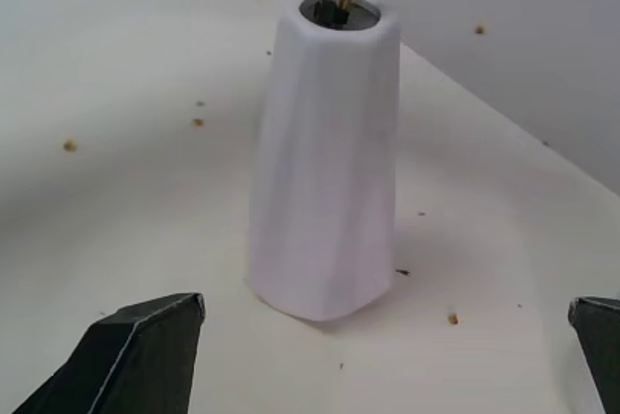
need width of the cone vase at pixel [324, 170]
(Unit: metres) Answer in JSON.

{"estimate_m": 0.060}

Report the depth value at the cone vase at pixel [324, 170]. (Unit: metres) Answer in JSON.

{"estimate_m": 0.243}

